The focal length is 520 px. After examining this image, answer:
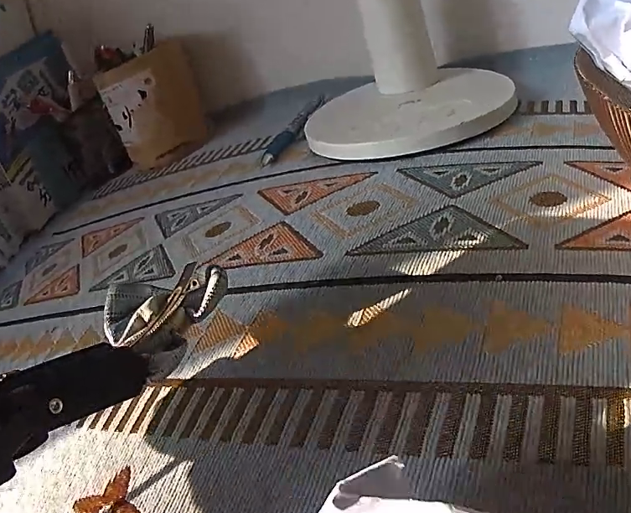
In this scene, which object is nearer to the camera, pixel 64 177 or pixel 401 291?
pixel 401 291

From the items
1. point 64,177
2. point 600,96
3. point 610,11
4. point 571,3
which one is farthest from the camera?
point 64,177

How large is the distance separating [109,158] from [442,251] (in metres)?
0.461

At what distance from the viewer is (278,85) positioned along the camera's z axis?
523 mm

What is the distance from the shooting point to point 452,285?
0.691 ft

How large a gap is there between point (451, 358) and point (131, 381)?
0.384 ft

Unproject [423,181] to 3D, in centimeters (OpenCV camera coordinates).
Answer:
(6.0, -4.5, 29.5)

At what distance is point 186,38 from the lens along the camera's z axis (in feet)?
1.701

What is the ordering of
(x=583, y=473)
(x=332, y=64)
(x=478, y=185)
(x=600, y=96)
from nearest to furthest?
(x=583, y=473), (x=600, y=96), (x=478, y=185), (x=332, y=64)

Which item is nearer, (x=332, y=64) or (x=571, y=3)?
(x=571, y=3)

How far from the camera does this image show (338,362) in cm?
19.6

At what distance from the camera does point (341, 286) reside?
23.6 centimetres

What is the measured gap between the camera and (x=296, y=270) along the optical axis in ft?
0.855

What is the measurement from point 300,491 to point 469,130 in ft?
0.807

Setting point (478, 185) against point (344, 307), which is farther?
point (478, 185)

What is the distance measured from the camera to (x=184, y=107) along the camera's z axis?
0.495m

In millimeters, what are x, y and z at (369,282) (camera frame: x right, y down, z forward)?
(24, 12, 232)

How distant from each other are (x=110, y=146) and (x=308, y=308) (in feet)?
1.428

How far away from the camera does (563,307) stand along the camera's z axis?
0.590ft

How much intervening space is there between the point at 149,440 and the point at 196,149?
1.205ft

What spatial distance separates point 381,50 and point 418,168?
0.426 feet

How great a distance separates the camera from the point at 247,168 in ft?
1.341

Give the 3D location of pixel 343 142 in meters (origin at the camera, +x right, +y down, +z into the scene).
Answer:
(0.016, -0.076, 0.341)
